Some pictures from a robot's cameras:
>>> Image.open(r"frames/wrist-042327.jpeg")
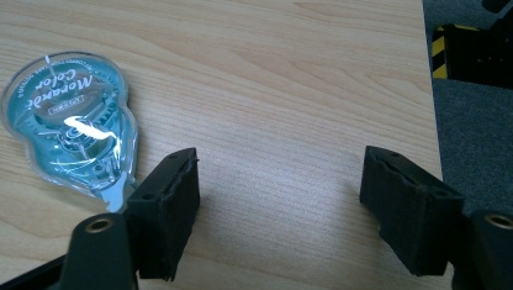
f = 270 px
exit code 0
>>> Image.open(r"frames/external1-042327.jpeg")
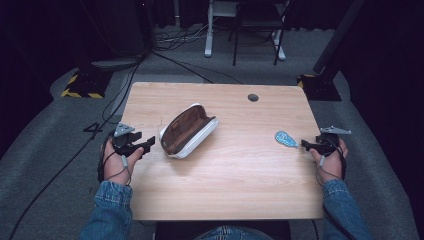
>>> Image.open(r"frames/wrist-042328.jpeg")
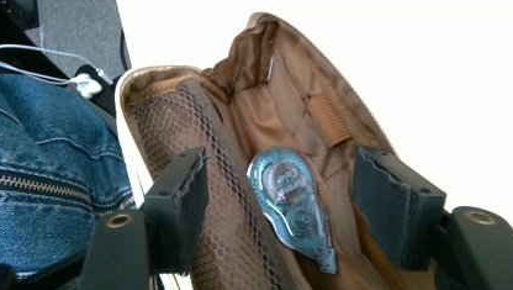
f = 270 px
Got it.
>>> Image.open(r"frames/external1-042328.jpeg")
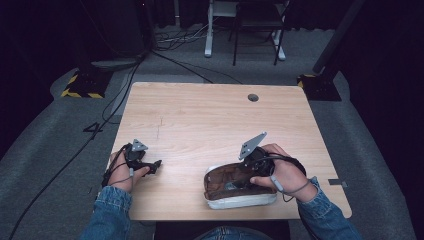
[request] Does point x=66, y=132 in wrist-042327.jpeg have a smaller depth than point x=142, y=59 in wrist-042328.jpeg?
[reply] Yes
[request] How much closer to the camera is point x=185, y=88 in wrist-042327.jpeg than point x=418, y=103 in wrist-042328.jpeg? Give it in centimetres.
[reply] 6.9
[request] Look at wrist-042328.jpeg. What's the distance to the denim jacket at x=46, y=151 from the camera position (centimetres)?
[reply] 19.3
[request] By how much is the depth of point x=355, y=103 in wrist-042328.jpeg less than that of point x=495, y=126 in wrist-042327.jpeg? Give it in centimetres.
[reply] 82.6
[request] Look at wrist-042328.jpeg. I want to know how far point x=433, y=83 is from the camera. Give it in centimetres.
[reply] 20.8
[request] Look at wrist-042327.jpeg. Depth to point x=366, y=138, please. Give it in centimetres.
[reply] 12.3
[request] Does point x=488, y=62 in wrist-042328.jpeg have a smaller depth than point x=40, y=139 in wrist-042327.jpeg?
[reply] No
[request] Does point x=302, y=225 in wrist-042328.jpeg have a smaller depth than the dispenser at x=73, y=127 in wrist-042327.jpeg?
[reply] No
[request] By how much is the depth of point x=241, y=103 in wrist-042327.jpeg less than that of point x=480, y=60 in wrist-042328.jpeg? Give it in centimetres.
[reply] 7.5
